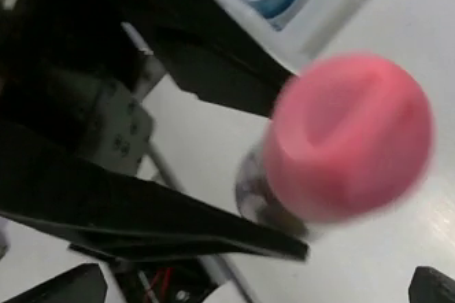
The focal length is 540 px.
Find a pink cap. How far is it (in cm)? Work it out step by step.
Pixel: (352, 136)
Edges: (261, 164), (430, 108)
Size in the image = sqrt((430 - 261)^2 + (164 - 108)^2) = 178 px
Real size ≈ 4.6 cm
Depth = focal length * real size / size in the image = 540 * 4.6 / 178 = 14.0 cm
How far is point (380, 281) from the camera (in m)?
0.476
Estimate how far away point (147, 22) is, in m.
0.182
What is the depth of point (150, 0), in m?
0.167
